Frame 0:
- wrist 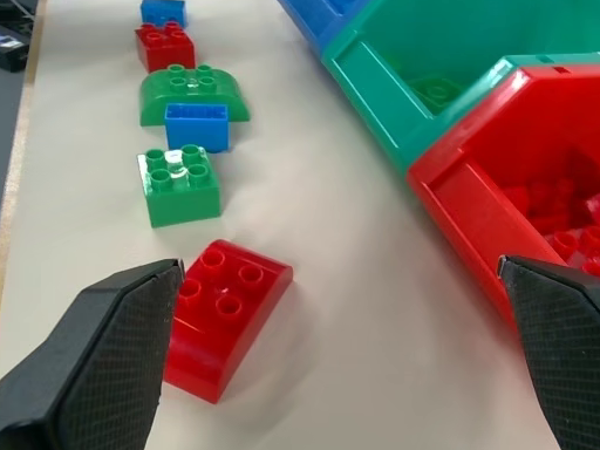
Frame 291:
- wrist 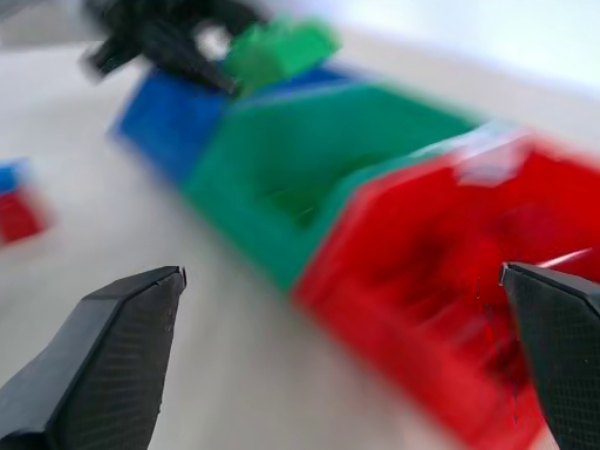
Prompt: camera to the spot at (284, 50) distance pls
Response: ~21.6 cm.

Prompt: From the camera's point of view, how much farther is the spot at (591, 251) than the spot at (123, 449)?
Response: ~17.0 cm.

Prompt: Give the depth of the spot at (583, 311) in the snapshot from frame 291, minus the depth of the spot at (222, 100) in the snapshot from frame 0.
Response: -20.7 cm.

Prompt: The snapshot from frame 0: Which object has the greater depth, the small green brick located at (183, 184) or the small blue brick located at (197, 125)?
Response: The small blue brick.

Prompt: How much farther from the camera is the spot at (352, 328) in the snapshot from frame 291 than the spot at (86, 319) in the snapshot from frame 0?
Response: 14.7 cm.

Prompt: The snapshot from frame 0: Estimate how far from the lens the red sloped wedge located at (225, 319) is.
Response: ~16.0 cm.

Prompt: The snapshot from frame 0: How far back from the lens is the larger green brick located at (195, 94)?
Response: ~27.1 cm.

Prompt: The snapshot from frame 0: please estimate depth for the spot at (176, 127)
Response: ~24.5 cm.

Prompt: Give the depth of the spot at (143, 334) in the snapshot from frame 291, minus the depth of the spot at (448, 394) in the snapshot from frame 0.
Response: -8.2 cm.

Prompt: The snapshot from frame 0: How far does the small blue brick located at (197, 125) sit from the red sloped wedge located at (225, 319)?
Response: ~12.4 cm.

